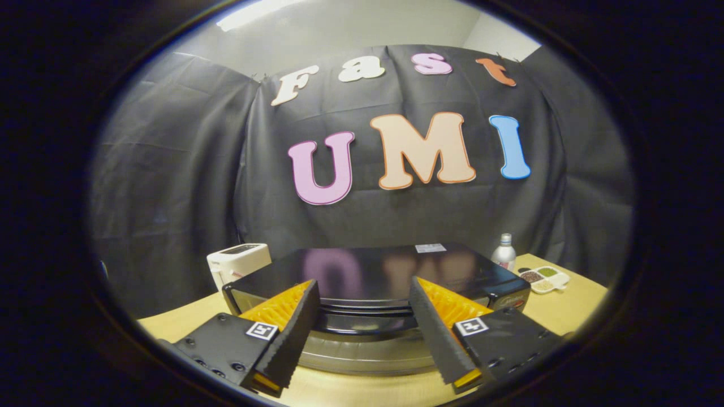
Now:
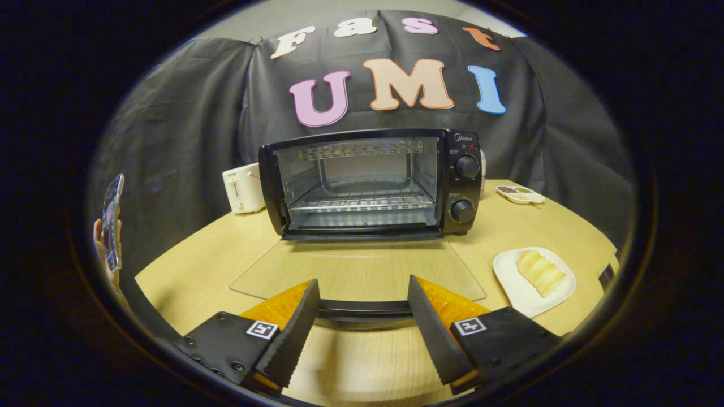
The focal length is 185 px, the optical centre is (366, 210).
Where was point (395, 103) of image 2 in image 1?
[407, 179]
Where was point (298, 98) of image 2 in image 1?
[297, 164]
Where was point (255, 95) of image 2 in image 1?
[253, 152]
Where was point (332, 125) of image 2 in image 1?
[335, 205]
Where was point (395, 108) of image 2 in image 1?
[408, 187]
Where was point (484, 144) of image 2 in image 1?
[508, 221]
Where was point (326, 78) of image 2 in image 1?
[327, 141]
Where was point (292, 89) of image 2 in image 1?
[290, 152]
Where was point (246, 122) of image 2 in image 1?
[242, 185]
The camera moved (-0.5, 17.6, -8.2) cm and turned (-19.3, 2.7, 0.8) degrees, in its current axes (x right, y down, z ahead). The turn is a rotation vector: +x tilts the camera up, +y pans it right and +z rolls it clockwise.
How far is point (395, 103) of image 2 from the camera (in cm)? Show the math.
Same point in image 1: (407, 179)
Lens distortion: too large to triangulate
Depth by eye ≈ 63.3 cm
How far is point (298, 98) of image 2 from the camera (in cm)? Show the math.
Same point in image 1: (297, 164)
Lens distortion: too large to triangulate
Depth by eye ≈ 68.3 cm
